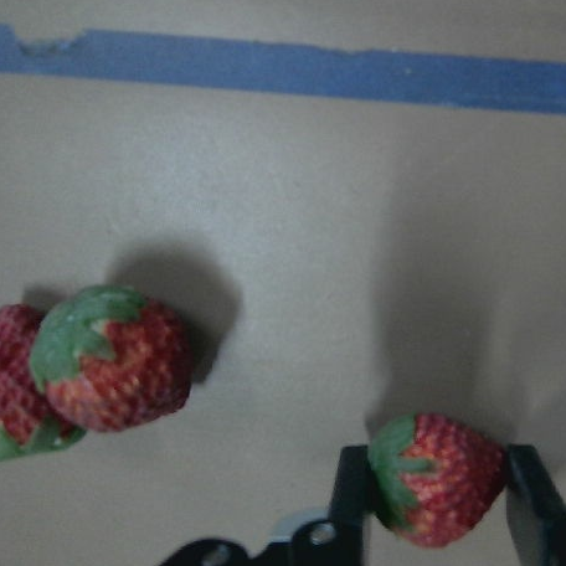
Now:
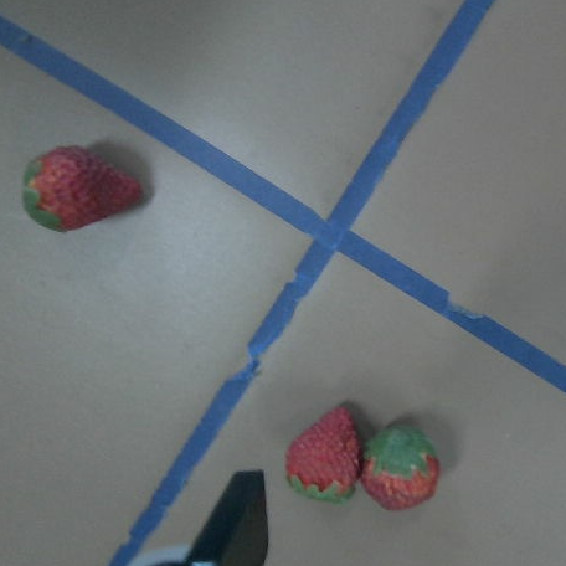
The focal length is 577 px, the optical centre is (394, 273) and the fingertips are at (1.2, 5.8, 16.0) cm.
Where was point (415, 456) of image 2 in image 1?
[81, 334]
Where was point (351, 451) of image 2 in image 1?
[19, 367]
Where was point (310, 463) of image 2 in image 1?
out of view
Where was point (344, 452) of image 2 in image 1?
[3, 375]
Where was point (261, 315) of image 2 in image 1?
out of view
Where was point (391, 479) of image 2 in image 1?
[67, 387]
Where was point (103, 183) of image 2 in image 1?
out of view
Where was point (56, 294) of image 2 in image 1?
out of view
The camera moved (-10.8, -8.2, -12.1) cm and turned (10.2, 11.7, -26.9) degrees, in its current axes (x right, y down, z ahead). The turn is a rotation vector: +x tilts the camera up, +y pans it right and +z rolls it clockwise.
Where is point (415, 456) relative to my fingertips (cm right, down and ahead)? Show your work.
Match in image 1: (81, 334)
Lens distortion: small
Without the rotation = (81, 334) rotated by (-10.2, -11.7, 26.9) degrees = (-113, 248)
Shift in x = -113 - 415 = -528 px
Pixels from centre = -113 - 394 = -507 px
Depth = (focal length * move right - pixels from centre * move ahead) / shift = (577 * (-10.8) - (-507) * (-12.1)) / (-528) = (-6231.6 - 6134.7) / (-528) = -12366.3 / (-528) = 23.4 cm
Right of the camera = (x - centre x) * depth / focal length = (415 - 394) * 23.4 / 577 = 0.9 cm
Down from the camera = (y - centre y) * depth / focal length = (456 - 273) * 23.4 / 577 = 7.4 cm
Offset = (right, down, depth) - fingertips = (0.9, 7.4, 23.4) - (1.2, 5.8, 16.0) = (-0.3, 1.6, 7.4) cm
Between the fingers? no
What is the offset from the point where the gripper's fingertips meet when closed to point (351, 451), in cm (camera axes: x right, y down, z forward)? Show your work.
Match in image 1: (19, 367)
Lens distortion: small
Without the rotation = (19, 367) rotated by (-10.2, -11.7, 26.9) degrees = (-213, 248)
Shift in x = -213 - 351 = -564 px
Pixels from centre = -213 - 394 = -607 px
Depth = (focal length * move right - pixels from centre * move ahead) / shift = (577 * (-10.8) - (-607) * (-12.1)) / (-564) = (-6231.6 - 7344.7) / (-564) = -13576.3 / (-564) = 24.1 cm
Right of the camera = (x - centre x) * depth / focal length = (351 - 394) * 24.1 / 577 = -1.8 cm
Down from the camera = (y - centre y) * depth / focal length = (451 - 273) * 24.1 / 577 = 7.4 cm
Offset = (right, down, depth) - fingertips = (-1.8, 7.4, 24.1) - (1.2, 5.8, 16.0) = (-3.0, 1.6, 8.1) cm
Between the fingers? no
